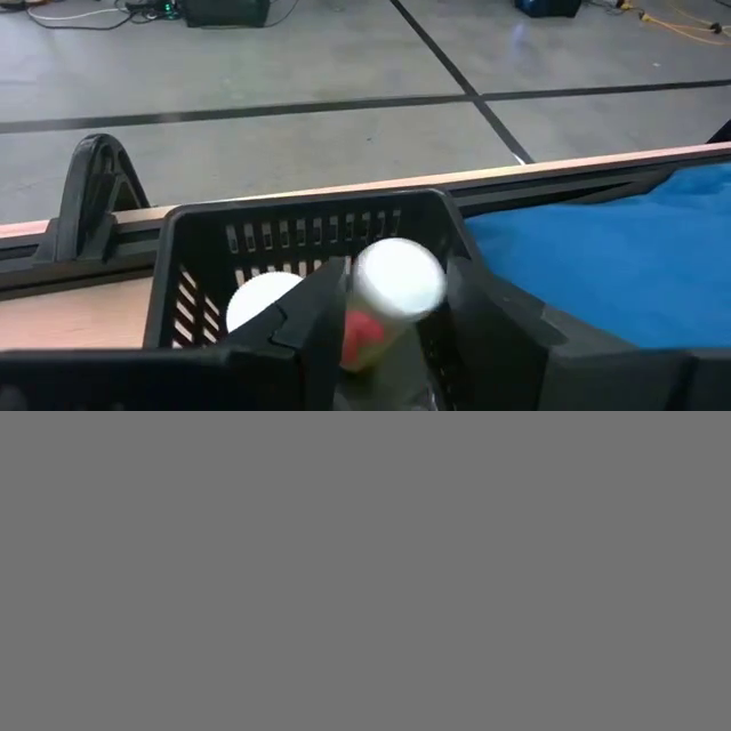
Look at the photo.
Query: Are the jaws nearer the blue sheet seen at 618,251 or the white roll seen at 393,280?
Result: The white roll.
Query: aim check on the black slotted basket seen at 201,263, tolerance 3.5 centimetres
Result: No.
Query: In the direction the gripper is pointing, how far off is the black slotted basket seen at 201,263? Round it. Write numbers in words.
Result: Three centimetres.
